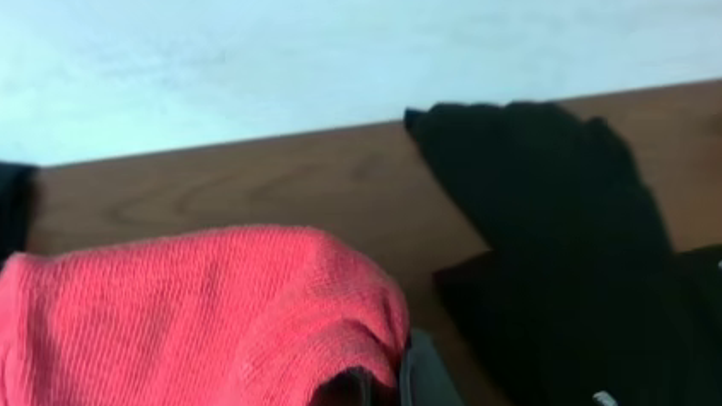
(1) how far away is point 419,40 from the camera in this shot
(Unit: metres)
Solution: That's 0.685 metres.
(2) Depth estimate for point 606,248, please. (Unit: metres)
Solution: Roughly 0.604 metres.
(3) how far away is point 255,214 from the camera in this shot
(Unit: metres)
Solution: I'd say 0.715 metres.
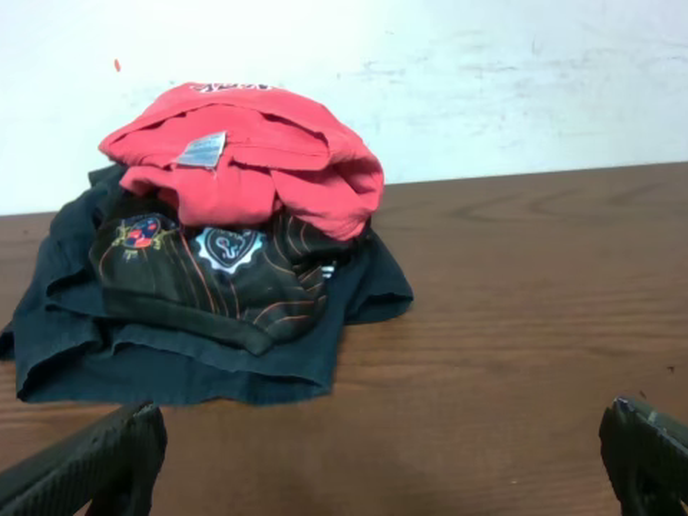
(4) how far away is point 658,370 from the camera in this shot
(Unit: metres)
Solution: That's 0.308 metres.
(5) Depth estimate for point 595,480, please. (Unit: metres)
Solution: Roughly 0.246 metres.
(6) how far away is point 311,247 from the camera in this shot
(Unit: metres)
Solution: I'd say 0.345 metres.
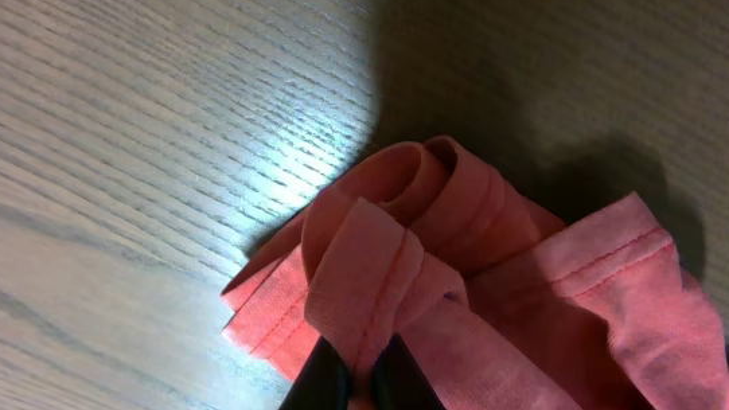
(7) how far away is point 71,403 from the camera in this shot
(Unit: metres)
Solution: That's 0.213 metres.
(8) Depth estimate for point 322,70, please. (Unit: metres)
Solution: Roughly 0.137 metres.
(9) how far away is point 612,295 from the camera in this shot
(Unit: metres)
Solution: I'd say 0.133 metres.
